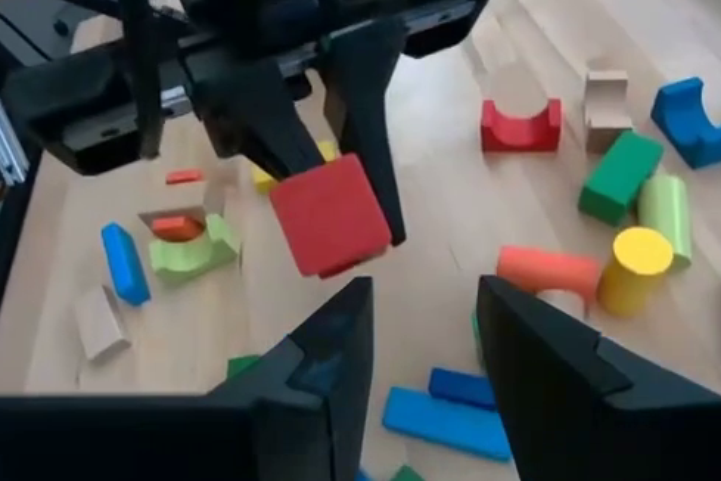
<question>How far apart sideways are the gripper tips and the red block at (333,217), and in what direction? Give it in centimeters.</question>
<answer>left 2.3 cm</answer>
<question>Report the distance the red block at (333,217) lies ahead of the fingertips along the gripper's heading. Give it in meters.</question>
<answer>roughly 0.041 m</answer>
